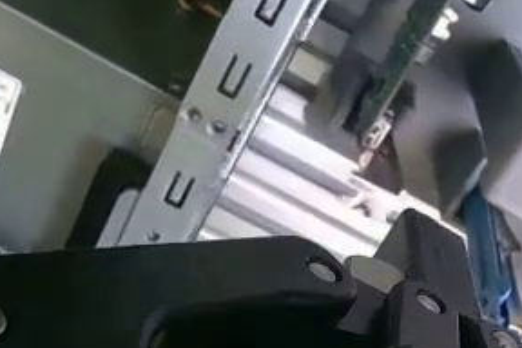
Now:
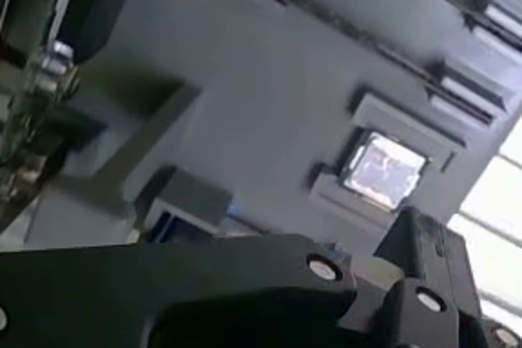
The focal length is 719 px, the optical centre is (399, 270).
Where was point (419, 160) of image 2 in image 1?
out of view
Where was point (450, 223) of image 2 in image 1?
out of view
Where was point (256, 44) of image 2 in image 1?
out of view
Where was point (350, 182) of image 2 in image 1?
out of view
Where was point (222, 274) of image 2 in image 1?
on the gripper
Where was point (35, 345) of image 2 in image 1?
on the gripper
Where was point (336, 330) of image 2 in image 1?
on the gripper
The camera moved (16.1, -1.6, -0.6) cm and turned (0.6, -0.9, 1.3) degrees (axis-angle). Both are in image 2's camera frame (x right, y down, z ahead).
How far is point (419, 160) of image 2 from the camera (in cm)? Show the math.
In image 1: out of view, so can't triangulate
Depth ≈ 35.6 cm
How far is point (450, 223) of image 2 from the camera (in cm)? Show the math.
In image 1: out of view, so can't triangulate
Depth ≈ 39.6 cm
